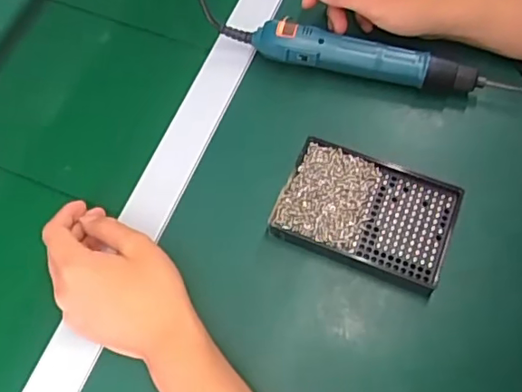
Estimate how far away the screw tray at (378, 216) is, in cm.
46.4
